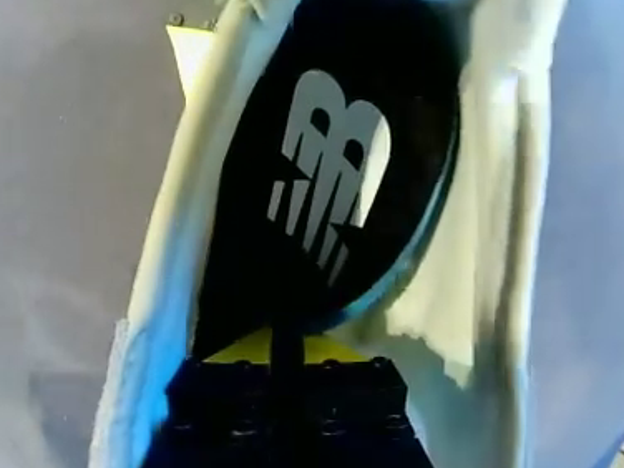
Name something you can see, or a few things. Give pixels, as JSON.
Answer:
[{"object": "dark insole", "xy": [326, 183]}]

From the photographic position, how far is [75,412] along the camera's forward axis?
0.143 meters

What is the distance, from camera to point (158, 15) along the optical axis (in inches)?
4.98

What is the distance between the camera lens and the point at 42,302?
0.136 m

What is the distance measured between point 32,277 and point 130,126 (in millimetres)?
94

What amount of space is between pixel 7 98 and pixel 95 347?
13.9cm

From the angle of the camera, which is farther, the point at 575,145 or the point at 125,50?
the point at 575,145

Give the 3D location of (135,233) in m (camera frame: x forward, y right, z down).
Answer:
(0.137, -0.075, 0.001)

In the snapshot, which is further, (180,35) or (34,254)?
(34,254)

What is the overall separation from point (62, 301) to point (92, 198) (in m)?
0.055

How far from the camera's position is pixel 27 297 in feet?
0.443

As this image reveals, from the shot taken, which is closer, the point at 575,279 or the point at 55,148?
the point at 55,148

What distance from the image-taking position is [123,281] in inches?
5.46

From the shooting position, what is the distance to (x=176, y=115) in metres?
0.133

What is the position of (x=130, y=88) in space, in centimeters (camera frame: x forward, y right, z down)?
(13.0, -8.0, -6.2)

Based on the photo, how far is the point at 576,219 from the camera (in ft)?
0.506

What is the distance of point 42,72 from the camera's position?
0.123 meters

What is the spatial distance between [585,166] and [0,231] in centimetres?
32.0
